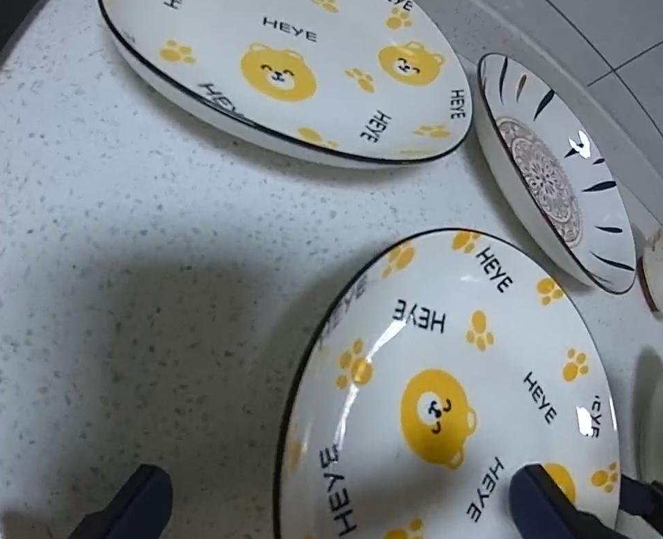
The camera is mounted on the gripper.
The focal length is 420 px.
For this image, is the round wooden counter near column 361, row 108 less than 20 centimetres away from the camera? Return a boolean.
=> I can't tell, because I don't see any round wooden counter.
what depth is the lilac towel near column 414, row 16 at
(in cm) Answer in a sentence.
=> I can't tell, because I don't see any lilac towel.
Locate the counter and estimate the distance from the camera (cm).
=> column 75, row 295, 11.2 centimetres
